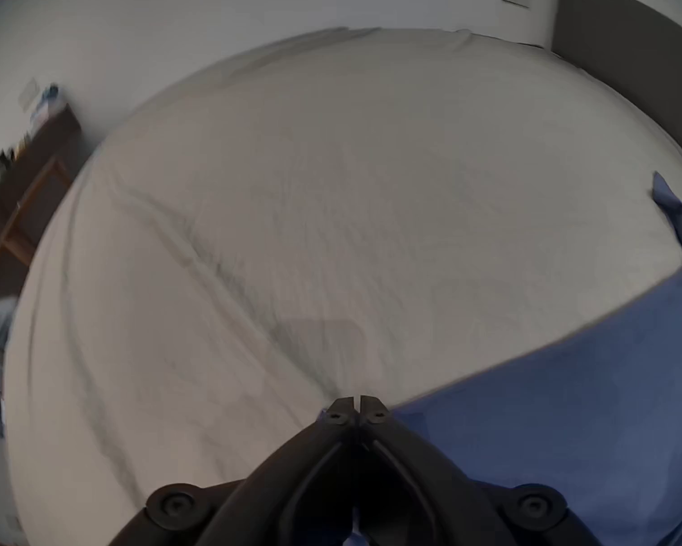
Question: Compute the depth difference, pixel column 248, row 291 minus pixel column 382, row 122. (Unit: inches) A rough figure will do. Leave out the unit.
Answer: -3

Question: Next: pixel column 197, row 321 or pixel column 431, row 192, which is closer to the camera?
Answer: pixel column 197, row 321

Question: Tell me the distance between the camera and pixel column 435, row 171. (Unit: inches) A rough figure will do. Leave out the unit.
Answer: 8

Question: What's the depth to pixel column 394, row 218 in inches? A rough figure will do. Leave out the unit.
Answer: 7

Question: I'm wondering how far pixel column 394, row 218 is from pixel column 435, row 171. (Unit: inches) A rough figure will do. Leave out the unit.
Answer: 3

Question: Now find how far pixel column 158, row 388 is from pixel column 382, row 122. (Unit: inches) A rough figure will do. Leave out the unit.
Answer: 12

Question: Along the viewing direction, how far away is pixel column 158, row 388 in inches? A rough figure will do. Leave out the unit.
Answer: 5

